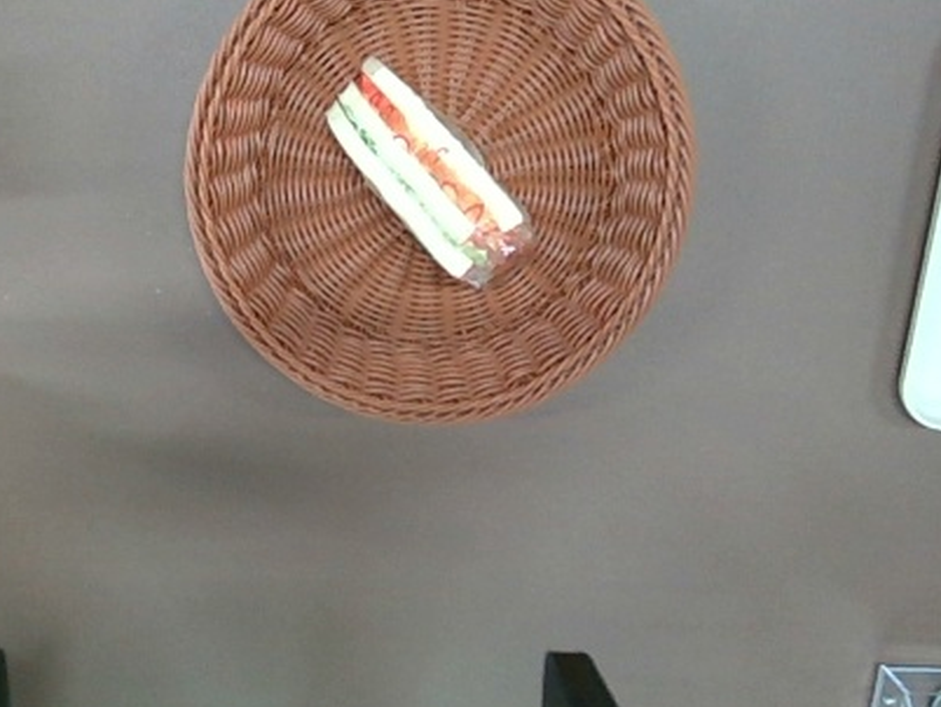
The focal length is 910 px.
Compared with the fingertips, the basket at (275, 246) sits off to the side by 0.034 metres left.
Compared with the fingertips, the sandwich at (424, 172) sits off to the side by 0.054 metres right.
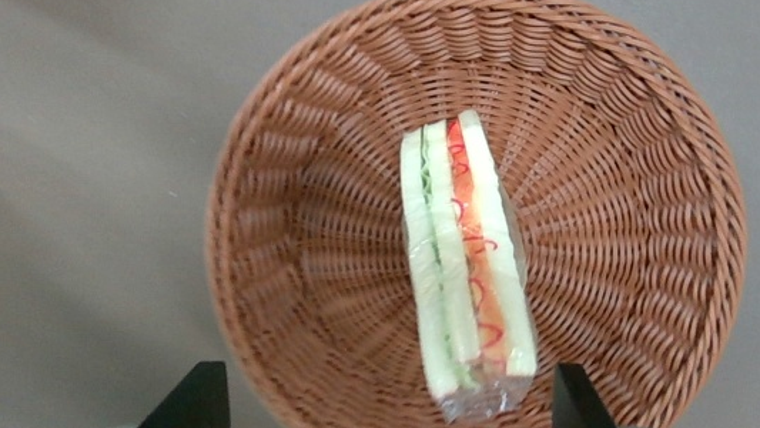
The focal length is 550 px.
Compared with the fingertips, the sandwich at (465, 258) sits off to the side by 0.026 metres right.
